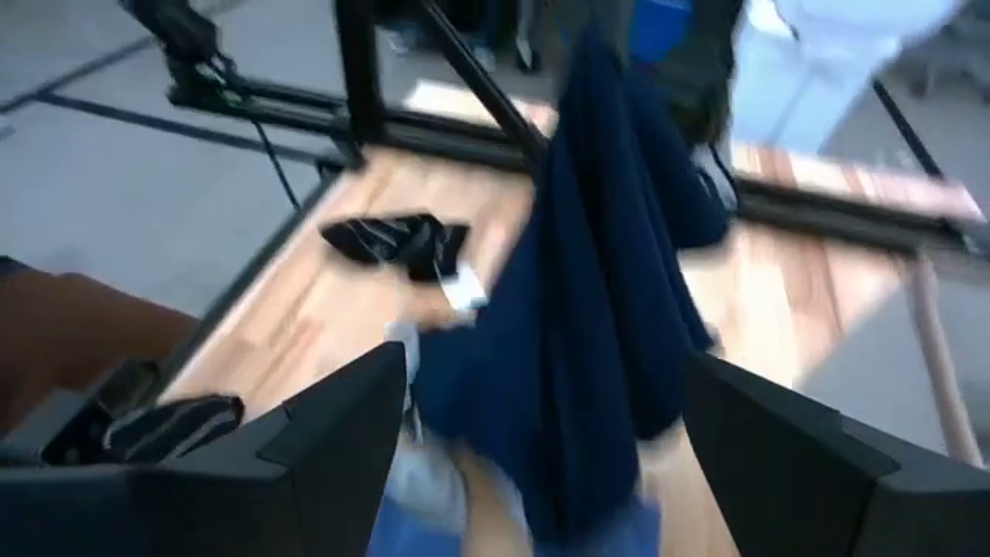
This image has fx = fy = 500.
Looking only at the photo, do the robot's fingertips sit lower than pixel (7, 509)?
no
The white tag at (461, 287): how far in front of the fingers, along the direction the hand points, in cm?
34.9
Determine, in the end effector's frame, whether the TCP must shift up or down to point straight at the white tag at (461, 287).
down
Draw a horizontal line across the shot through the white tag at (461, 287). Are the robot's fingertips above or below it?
below
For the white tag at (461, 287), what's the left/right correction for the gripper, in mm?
left: 45
